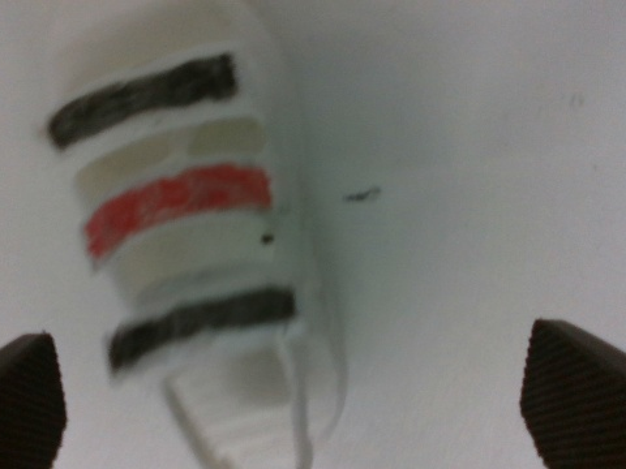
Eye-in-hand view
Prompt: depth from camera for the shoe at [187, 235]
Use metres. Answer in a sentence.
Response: The photo places the shoe at [187, 235] at a depth of 0.134 meters.

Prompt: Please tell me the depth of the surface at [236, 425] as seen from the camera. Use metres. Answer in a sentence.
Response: The surface at [236, 425] appears at a camera distance of 0.153 meters.

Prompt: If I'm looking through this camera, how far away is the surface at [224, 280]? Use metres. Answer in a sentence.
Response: From the look of it, the surface at [224, 280] is 0.137 meters from the camera.

